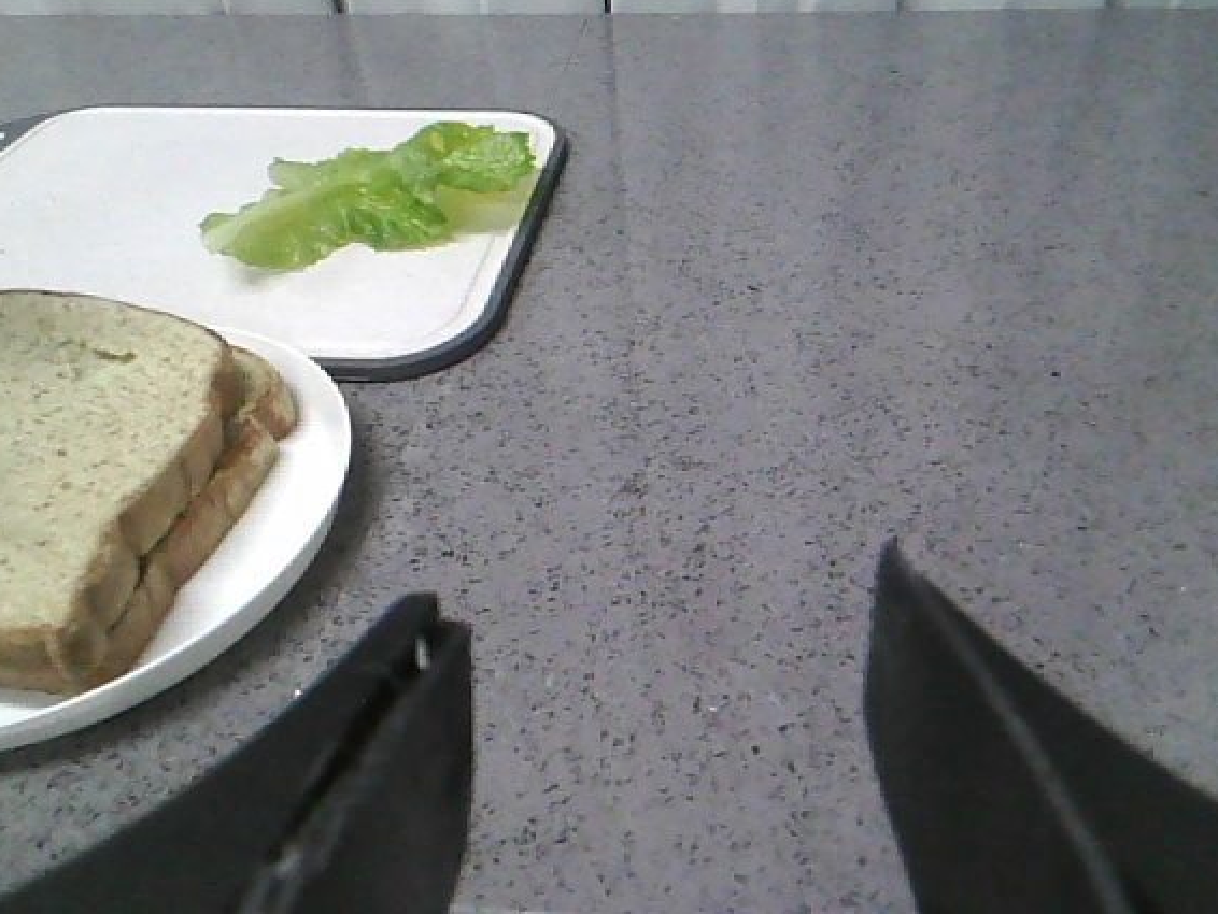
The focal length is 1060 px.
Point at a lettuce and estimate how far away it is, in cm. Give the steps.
Location: (381, 198)
Edge pixels: (202, 237), (531, 162)
Size in the image = sqrt((531 - 202)**2 + (237 - 162)**2) = 337 px
True size ~ 14.9 cm
Depth = focal length * true size / size in the image = 1060 * 14.9 / 337 = 46.9 cm
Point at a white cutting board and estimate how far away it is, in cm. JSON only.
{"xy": [91, 203], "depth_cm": 52.8}
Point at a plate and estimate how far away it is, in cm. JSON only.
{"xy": [272, 543], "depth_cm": 33.2}
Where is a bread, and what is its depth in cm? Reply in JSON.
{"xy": [119, 429], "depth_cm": 32.8}
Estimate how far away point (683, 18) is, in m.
0.73
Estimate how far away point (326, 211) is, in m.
0.48
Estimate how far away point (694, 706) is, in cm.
28.7
